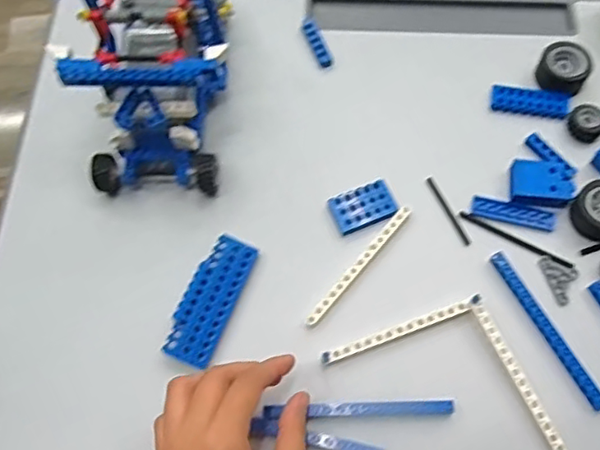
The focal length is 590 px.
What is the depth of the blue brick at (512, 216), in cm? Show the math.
Opposite edges: (470, 204), (556, 222)
Actual span ~ 6.7 cm
Span in the image = sqrt((556 - 470)**2 + (222 - 204)**2) = 88 px
Distance = focal length * actual span / span in the image = 590 * 6.7 / 88 = 44.9 cm
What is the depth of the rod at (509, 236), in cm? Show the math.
Opposite edges: (459, 212), (572, 268)
Actual span ~ 9.5 cm
Span in the image = sqrt((572 - 459)**2 + (268 - 212)**2) = 126 px
Distance = focal length * actual span / span in the image = 590 * 9.5 / 126 = 44.5 cm
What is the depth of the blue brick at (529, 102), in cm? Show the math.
Opposite edges: (489, 97), (569, 107)
Actual span ~ 6.7 cm
Span in the image = sqrt((569 - 489)**2 + (107 - 97)**2) = 81 px
Distance = focal length * actual span / span in the image = 590 * 6.7 / 81 = 48.8 cm
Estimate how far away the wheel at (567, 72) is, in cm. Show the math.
Opposite edges: (535, 69), (592, 68)
Actual span ~ 4.8 cm
Span in the image = sqrt((592 - 535)**2 + (69 - 68)**2) = 57 px
Distance = focal length * actual span / span in the image = 590 * 4.8 / 57 = 49.7 cm
